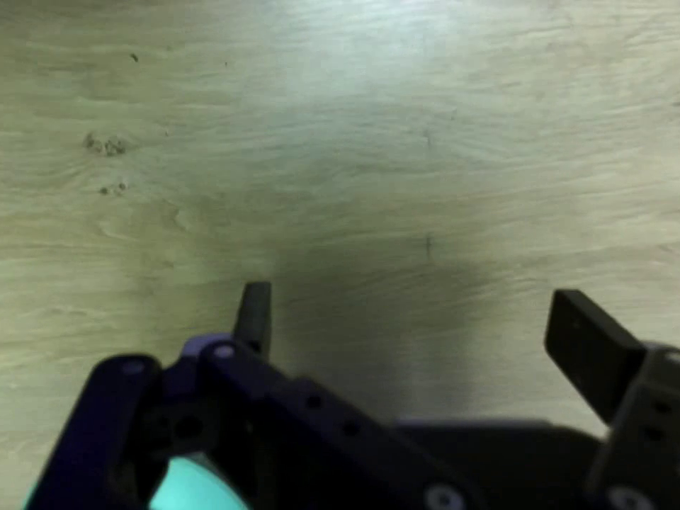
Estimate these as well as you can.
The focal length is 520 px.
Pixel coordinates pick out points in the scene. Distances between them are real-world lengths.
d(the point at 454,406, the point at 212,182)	21.9 cm.
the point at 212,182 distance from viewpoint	30.8 cm.
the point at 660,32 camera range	28.5 cm.
